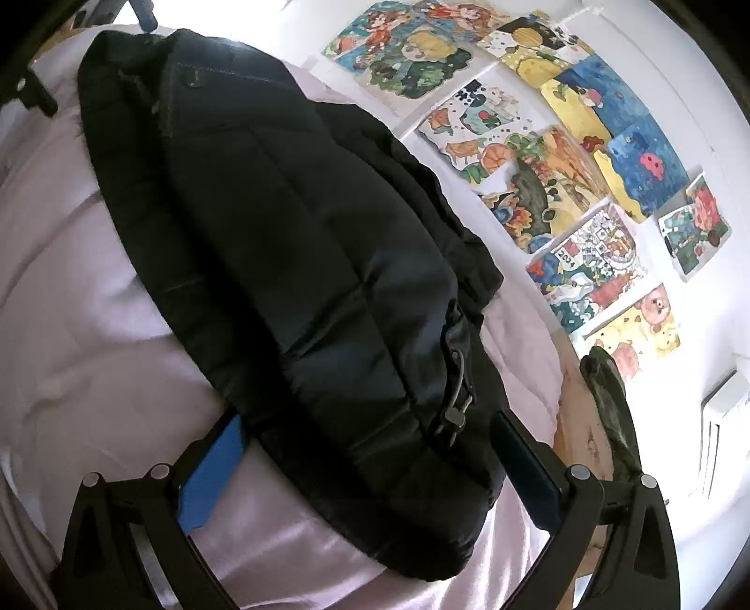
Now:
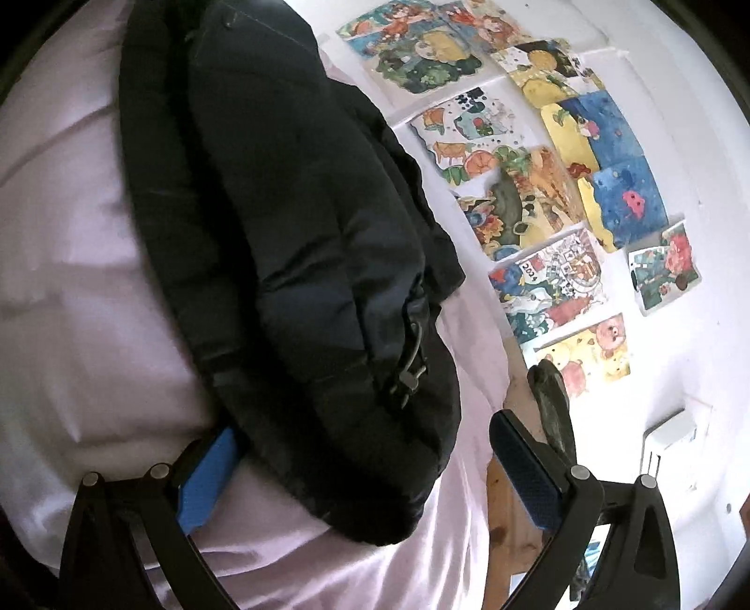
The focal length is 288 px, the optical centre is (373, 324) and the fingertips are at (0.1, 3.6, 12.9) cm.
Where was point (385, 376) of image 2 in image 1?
[430, 418]
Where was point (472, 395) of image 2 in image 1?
[525, 400]
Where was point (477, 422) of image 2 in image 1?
[533, 426]
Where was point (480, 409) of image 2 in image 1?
[535, 412]
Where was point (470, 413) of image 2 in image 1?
[526, 418]
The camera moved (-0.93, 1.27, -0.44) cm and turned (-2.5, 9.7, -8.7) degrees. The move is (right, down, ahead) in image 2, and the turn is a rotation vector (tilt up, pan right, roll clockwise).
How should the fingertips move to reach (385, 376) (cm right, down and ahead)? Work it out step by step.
In image 1: (430, 418)
Lens distortion: too large to triangulate
Depth ≈ 12.4 cm
Right of the camera = (x - centre x) * depth / focal length = (385 - 373) * 12.4 / 288 = 0.5 cm
Down from the camera = (y - centre y) * depth / focal length = (376 - 324) * 12.4 / 288 = 2.2 cm
From the fingertips = (right, down, depth) - fingertips = (0.5, 2.2, 12.4) - (0.1, 3.6, 12.9) = (0.4, -1.4, -0.5) cm
Is that point where the fingertips would close? maybe
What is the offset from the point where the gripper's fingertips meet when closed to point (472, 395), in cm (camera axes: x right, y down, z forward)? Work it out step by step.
In image 1: (525, 400)
Lens distortion: too large to triangulate
Depth ≈ 32.4 cm
Right of the camera ≈ 11.9 cm
Down from the camera ≈ 8.5 cm
From the fingertips = (right, down, depth) - fingertips = (11.9, 8.5, 32.4) - (0.1, 3.6, 12.9) = (11.8, 4.9, 19.5) cm
Is that point where the fingertips would close? no
